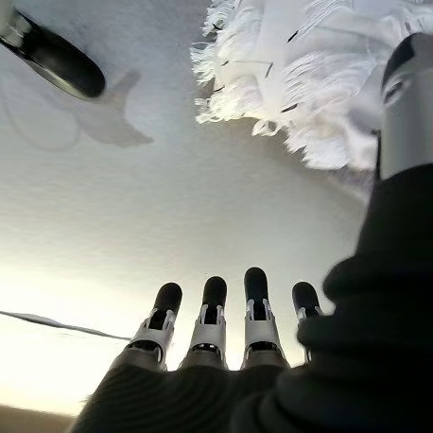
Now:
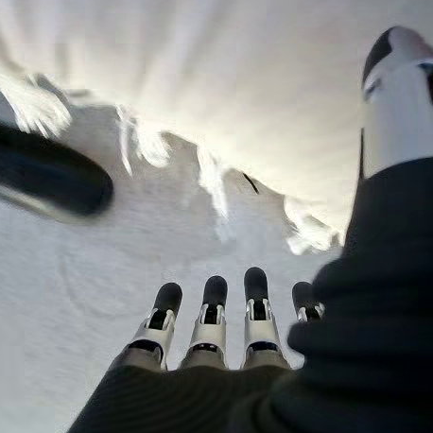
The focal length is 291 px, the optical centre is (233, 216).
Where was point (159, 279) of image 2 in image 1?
[83, 140]
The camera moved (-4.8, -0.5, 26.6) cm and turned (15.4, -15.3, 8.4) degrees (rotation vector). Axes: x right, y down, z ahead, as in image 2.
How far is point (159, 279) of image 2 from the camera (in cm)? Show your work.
Same point in image 1: (83, 140)
Lens distortion: small
Without the rotation = (83, 140) rotated by (-15.4, 15.3, -8.4) degrees = (171, 238)
Parallax in y = 238 - 279 = -41 px
Pixels from centre = 238 - 216 = 22 px
Depth = (focal length · move down - pixels from centre · move ahead) / parallax = (291 · (-0.5) - 22 · 26.6) / (-41) = (-145.5 - 585.2) / (-41) = -730.7 / (-41) = 17.8 cm
